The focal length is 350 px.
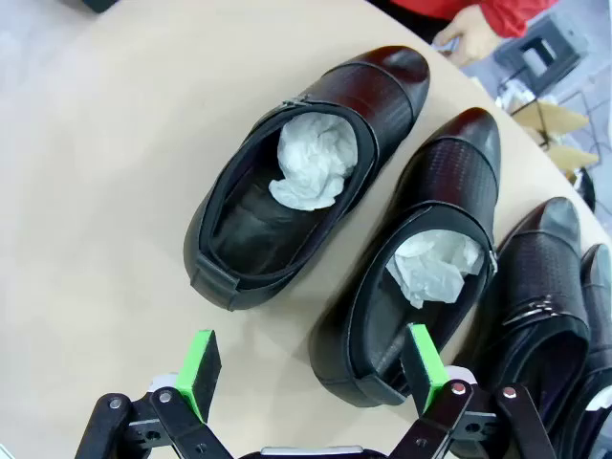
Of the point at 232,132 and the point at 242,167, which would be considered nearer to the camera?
the point at 242,167

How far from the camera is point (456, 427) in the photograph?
75 millimetres

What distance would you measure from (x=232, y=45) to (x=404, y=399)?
318 mm

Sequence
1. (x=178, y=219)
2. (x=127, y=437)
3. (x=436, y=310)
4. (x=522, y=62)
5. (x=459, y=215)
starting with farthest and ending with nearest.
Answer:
(x=522, y=62) > (x=178, y=219) > (x=436, y=310) > (x=459, y=215) > (x=127, y=437)

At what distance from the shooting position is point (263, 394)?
0.811ft

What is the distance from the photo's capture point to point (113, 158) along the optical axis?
0.255 m

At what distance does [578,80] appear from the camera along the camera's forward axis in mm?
1421

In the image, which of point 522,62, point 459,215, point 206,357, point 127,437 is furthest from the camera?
point 522,62

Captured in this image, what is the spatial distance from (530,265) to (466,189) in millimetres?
104

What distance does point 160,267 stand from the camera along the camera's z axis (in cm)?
25.0

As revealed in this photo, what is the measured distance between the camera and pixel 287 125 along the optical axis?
0.206 metres

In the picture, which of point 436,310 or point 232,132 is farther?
point 232,132

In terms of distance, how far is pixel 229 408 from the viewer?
0.791 ft

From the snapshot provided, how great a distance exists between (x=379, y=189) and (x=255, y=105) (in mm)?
127

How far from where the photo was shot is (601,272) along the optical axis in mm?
282

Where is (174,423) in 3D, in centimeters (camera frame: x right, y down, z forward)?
(-3.5, 5.0, 7.9)

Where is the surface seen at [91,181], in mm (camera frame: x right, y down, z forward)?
(-179, -46, 249)

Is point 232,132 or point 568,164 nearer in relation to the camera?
point 232,132

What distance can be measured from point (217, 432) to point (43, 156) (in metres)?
0.282

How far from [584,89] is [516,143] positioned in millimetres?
1967

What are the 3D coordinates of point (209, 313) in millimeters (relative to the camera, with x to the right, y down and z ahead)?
(-72, 58, 251)

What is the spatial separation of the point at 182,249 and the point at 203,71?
160 mm

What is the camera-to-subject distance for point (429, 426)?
77 mm
